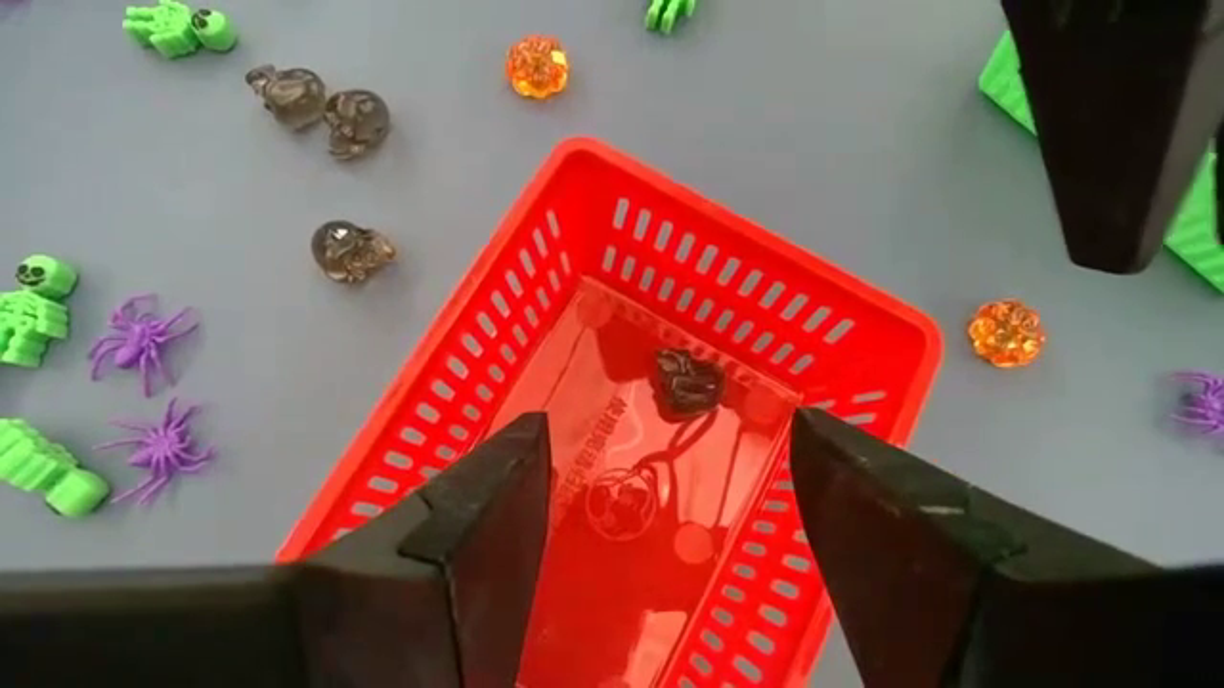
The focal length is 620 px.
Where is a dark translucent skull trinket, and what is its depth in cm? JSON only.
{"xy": [350, 249], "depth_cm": 20.0}
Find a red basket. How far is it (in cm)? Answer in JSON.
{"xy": [622, 270], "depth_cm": 20.1}
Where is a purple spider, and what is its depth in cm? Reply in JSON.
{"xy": [146, 333], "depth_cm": 19.9}
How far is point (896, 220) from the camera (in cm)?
23.0
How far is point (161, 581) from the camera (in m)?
0.035
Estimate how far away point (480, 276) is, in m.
0.155
